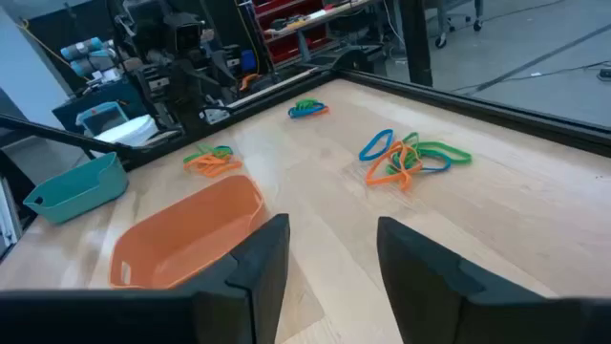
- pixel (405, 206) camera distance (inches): 12.5
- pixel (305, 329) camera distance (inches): 9.4
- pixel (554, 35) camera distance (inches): 108.9
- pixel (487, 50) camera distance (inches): 117.3
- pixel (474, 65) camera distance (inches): 109.0
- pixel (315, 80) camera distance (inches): 29.5
